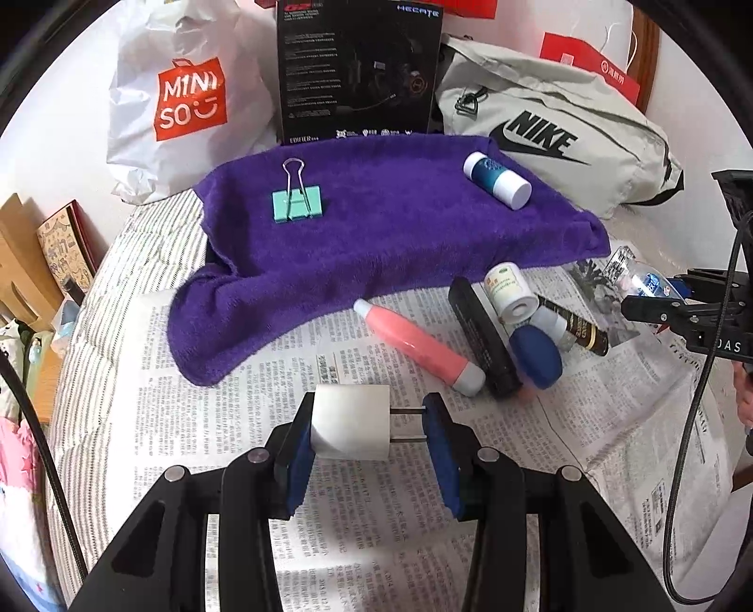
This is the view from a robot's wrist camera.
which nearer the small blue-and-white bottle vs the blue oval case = The blue oval case
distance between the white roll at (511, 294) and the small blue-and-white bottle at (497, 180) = 6 inches
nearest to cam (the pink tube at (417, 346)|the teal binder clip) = The pink tube
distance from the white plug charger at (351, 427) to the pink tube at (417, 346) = 3 inches
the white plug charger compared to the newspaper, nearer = The white plug charger
